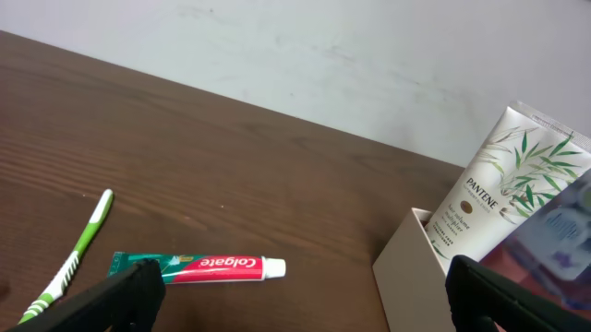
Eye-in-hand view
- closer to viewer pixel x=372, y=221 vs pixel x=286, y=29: pixel x=372, y=221
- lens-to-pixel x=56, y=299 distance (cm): 21.2
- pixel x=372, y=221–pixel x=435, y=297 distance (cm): 17.4
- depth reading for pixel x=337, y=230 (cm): 37.2
